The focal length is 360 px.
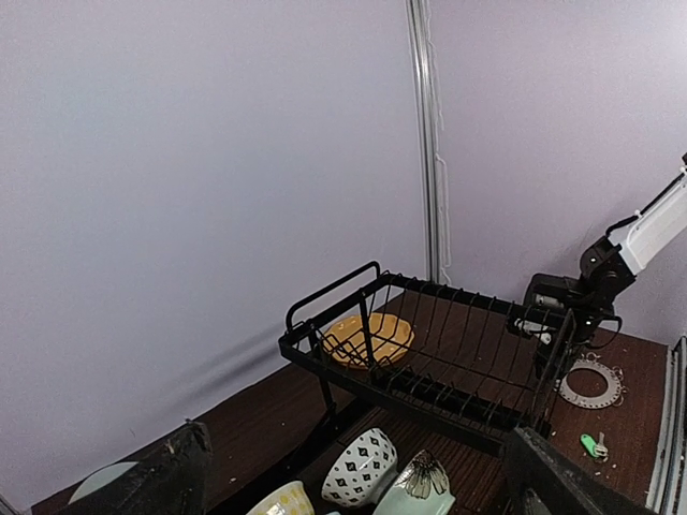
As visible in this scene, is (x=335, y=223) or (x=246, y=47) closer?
(x=246, y=47)

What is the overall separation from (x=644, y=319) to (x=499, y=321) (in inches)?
14.21

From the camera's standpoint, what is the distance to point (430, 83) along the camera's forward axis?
33.84 inches

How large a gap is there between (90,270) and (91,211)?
0.283 feet

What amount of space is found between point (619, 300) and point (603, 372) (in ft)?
0.745

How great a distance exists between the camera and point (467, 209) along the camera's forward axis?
3.056ft

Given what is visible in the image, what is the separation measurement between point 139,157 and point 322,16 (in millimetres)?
465

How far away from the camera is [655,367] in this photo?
21.17 inches

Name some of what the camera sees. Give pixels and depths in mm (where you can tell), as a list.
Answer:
- key [590,443]: 430 mm
- keyring [588,383]

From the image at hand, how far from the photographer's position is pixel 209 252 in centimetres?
57.4

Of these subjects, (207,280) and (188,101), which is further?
(207,280)

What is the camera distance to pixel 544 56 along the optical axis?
24.92 inches

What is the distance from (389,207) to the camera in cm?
88.4

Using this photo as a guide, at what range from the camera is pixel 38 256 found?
0.371 metres

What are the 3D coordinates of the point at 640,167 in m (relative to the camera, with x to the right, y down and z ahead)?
(0.604, -0.211, 0.576)

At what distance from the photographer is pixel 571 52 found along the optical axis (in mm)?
587

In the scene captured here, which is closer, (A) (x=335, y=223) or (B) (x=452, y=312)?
(A) (x=335, y=223)

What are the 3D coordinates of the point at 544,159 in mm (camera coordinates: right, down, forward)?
(443, -252, 732)
